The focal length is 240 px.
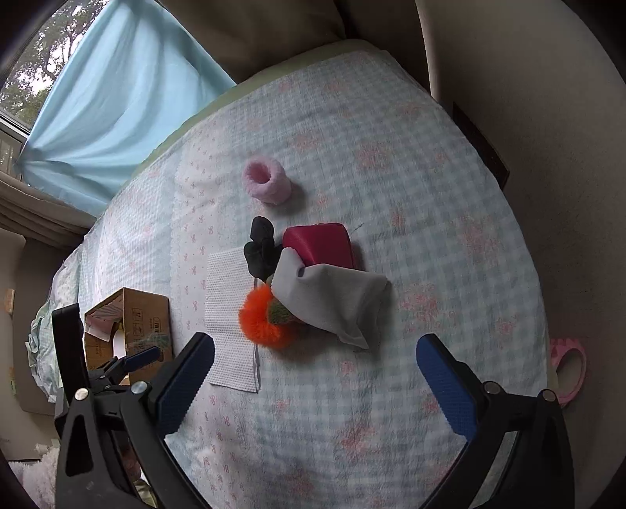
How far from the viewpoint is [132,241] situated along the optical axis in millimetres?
513

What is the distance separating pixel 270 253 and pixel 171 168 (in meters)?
0.470

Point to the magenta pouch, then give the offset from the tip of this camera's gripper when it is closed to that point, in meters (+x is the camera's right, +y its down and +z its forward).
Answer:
(321, 245), offset (0.006, -0.058, 0.102)

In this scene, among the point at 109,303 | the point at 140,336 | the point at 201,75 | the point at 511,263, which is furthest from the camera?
the point at 201,75

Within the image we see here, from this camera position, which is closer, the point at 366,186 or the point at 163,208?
the point at 366,186

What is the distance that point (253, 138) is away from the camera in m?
0.390

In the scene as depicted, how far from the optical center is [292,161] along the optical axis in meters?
0.337

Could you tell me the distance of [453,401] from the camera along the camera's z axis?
0.071m

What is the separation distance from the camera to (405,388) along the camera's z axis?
20.9cm

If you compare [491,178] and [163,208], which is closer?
[491,178]

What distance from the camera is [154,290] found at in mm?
422

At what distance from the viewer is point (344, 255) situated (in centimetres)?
23.9

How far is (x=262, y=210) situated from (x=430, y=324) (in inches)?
10.55

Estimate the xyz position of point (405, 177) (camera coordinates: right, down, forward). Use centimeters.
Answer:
(11.0, -10.9, 26.0)

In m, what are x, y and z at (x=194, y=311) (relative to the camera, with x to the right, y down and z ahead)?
(-0.197, 0.072, 0.357)

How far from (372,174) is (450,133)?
125 millimetres

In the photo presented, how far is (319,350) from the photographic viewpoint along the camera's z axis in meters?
0.257

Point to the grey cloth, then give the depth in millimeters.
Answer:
(333, 298), 203 millimeters

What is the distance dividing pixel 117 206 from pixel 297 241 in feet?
2.811
